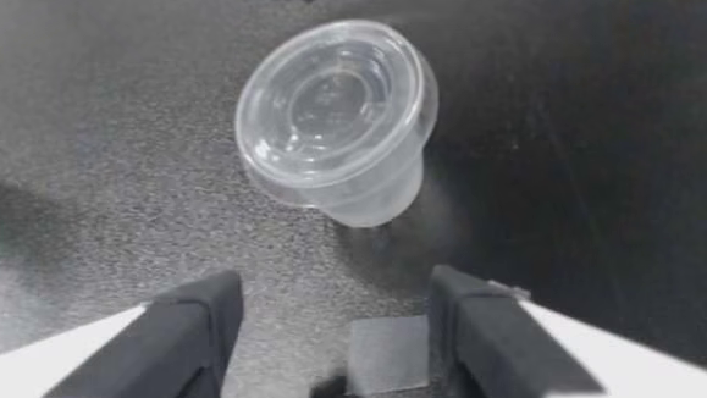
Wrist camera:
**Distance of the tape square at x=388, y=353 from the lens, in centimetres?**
17.3

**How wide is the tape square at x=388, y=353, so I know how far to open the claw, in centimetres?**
1.9

